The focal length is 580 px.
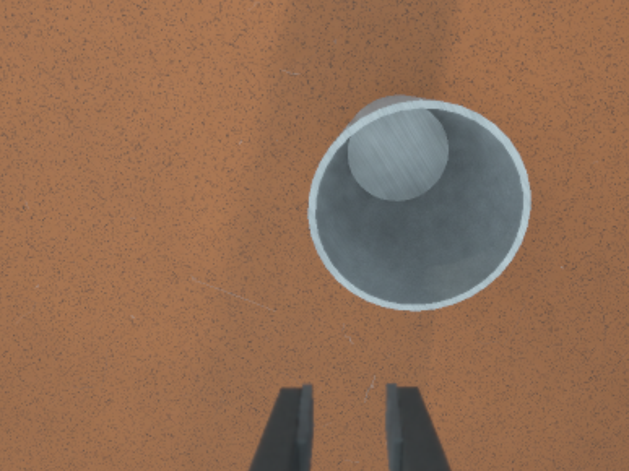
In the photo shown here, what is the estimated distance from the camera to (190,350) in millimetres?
393

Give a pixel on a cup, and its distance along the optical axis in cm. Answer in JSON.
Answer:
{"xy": [418, 203], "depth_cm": 33.4}

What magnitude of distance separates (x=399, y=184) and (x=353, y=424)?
0.594ft

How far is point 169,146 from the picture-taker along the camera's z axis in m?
0.343

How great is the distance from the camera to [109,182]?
0.352 m

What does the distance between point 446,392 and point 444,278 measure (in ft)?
0.534

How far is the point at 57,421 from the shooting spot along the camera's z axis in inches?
16.55

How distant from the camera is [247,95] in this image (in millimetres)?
329

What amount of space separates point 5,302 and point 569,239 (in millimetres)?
359

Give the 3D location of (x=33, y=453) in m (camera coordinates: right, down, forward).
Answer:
(-0.202, 0.158, 0.432)

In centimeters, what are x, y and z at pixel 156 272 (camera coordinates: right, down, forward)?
(-9.8, 2.3, 37.3)

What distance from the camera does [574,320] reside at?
372 mm

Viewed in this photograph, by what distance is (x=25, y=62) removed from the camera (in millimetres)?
329

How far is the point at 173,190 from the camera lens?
352 mm
